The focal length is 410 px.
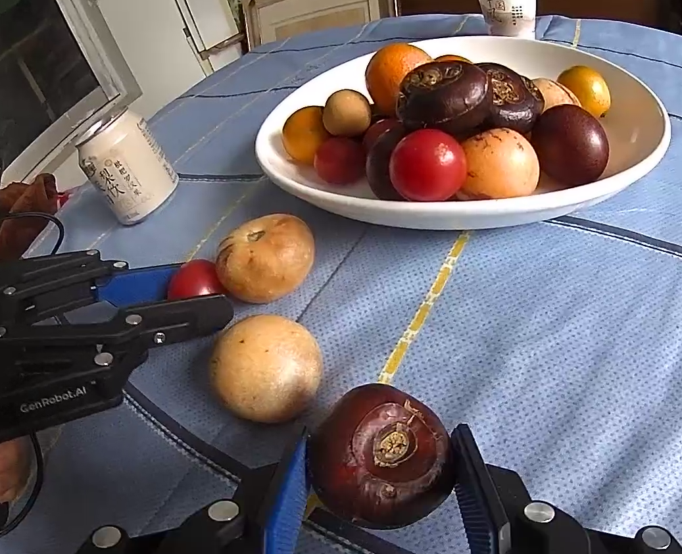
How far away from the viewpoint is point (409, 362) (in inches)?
5.92

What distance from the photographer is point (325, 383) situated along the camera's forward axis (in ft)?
0.507

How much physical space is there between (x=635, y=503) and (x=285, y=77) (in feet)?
1.723

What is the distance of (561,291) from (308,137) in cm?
16.1

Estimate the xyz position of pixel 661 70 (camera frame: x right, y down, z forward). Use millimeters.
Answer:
(312, -230, 276)

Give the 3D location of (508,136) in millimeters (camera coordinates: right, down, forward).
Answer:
(67, -61, 152)

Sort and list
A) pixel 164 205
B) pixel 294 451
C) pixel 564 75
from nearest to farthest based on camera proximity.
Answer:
pixel 294 451 → pixel 564 75 → pixel 164 205

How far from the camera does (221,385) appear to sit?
0.457 feet

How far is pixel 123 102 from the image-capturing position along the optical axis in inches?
48.51

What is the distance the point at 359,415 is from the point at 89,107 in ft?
5.051

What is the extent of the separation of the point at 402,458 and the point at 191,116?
0.499 metres

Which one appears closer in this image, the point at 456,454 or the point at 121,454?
the point at 456,454

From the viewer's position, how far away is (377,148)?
18.0 centimetres

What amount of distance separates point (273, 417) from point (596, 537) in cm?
11.1

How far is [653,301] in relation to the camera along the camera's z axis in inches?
5.15

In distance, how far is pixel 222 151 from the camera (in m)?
0.352

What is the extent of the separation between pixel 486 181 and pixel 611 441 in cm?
11.0

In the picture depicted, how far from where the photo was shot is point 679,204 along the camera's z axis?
159 millimetres

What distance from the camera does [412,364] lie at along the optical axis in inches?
5.87

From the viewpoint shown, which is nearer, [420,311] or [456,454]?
[456,454]

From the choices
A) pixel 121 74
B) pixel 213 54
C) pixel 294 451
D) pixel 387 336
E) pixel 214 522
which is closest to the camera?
pixel 214 522

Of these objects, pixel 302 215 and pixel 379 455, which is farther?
pixel 302 215

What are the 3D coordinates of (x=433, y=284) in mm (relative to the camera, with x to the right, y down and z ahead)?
(40, 3, 172)
